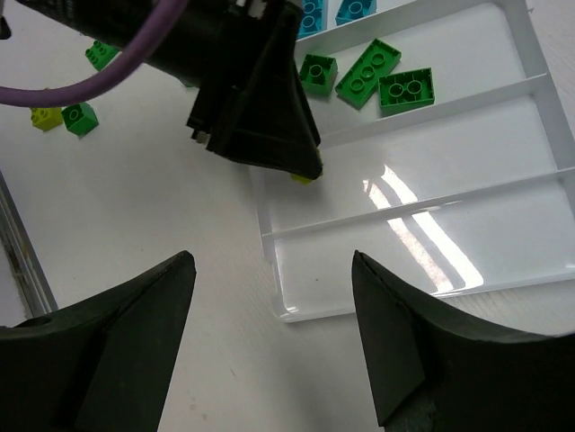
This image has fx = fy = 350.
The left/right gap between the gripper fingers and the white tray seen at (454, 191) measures 6 inches to the right.
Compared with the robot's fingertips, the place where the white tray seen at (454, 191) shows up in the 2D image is higher.
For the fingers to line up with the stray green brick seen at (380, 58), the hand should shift 4 inches to the right.
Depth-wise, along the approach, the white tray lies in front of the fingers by 5 inches.
